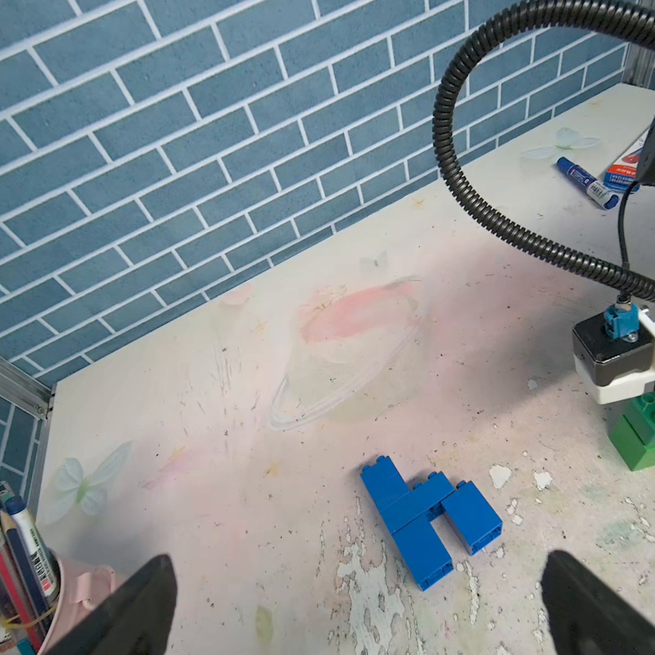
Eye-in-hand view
**Question:** how much do i slide the jaws over and up or down so they're lined up on the pink bucket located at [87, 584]
Use mm. A rough figure will do.
**Answer:** You'd go 200 mm to the left and 184 mm down.

**Question:** Give the straight-line distance between the long green lego brick located at [643, 454] and the tool tip. Use mm. A rough figure will do.
**Answer:** About 294 mm from the long green lego brick located at [643, 454].

**Question:** Does the TCP fall short of the pink bucket after 200 mm along its heading?
**Answer:** nope

